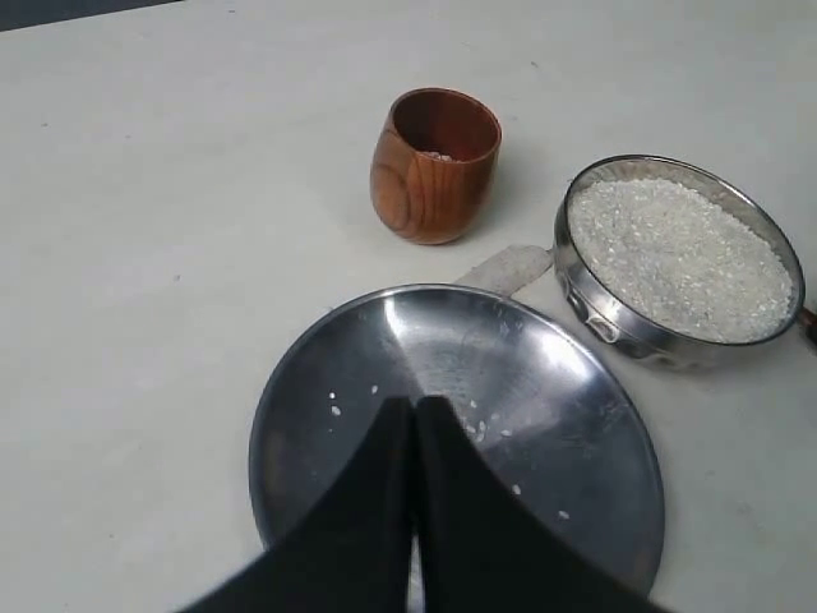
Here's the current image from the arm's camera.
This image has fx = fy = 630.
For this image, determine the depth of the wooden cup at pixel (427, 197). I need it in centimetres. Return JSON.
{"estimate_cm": 35.6}
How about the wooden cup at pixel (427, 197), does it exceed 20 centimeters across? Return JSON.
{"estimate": false}
